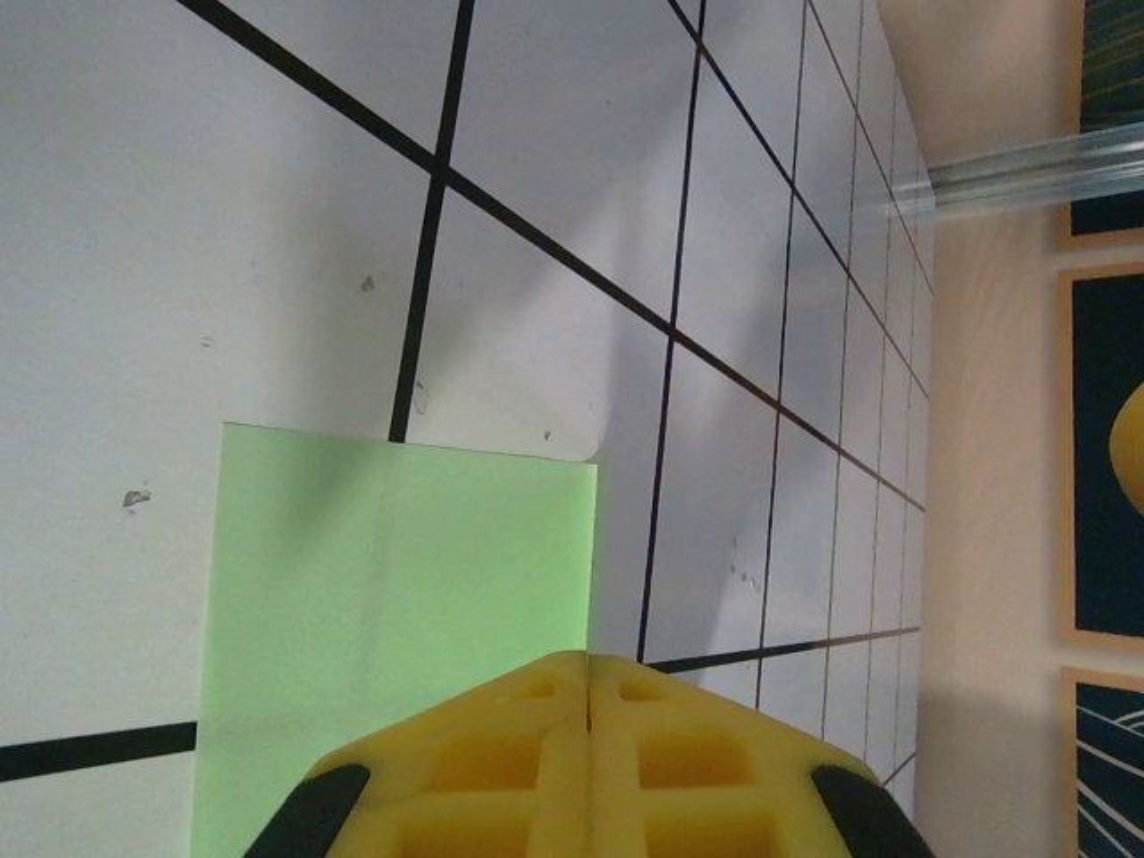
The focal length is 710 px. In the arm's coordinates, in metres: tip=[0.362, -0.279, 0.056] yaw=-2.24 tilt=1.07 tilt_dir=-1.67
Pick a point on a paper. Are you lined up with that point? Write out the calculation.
Paper: at (386, 576)
Where the gripper would land if it went straight down: (353, 641)
Gap right in the image ≈ 0.008 m
Gap up in the image ≈ 0.010 m
Image right, in the arm's axes = (cos(yaw), sin(yaw)) = (cos(-2.24), sin(-2.24)) = (-0.620, -0.784)
Image up, in the arm's axes = (-sin(yaw), cos(yaw)) = (0.784, -0.620)
Move = gap right · image right + gap up · image up = 0.008 · (-0.620, -0.784) + 0.010 · (0.784, -0.620) = (0.003, -0.012) m
Target = tip + move = (0.362, -0.279) + (0.003, -0.012) = (0.365, -0.291) m
Distance to move = √(0.003² + (-0.012)²) = 0.012 m
Lined up (within 0.02 m)? 0.012 < 0.02, so yes
